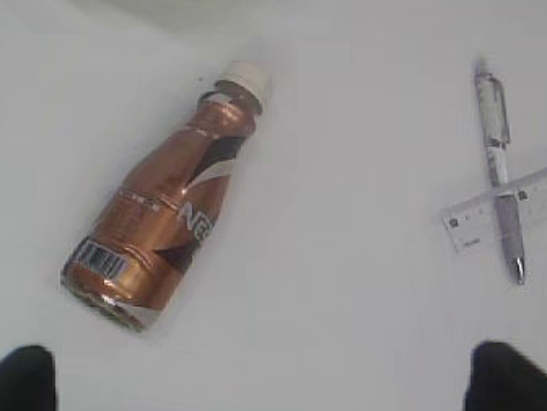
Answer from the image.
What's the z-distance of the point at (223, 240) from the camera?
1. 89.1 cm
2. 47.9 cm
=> 2
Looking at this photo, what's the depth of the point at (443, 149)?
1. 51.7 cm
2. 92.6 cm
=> 1
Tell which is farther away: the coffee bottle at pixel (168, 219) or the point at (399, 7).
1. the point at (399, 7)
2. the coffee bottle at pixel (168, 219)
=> 1
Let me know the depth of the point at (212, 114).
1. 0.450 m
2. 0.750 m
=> 1
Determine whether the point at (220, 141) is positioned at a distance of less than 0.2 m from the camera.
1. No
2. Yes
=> 1
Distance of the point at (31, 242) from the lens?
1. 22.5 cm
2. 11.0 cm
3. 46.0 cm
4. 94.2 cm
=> 3
